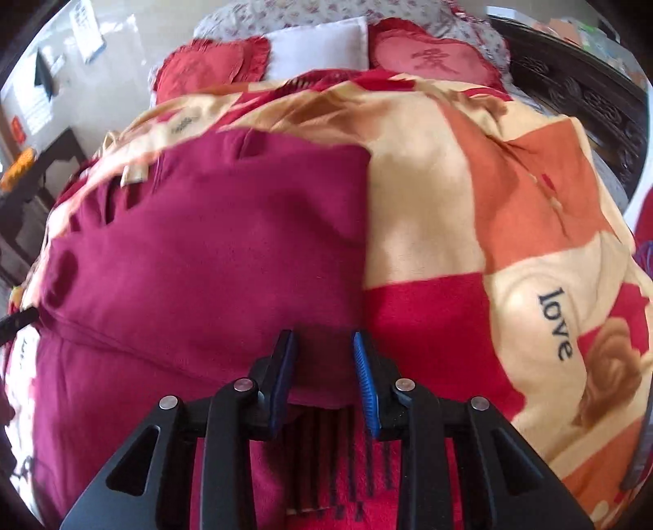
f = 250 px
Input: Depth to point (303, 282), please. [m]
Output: 0.119
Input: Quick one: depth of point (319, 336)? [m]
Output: 0.113
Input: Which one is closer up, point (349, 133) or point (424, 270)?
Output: point (424, 270)
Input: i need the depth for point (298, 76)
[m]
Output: 0.306
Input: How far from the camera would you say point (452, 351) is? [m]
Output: 0.117
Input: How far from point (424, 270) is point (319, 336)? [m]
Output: 0.069
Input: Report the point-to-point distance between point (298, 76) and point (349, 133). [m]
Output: 0.254
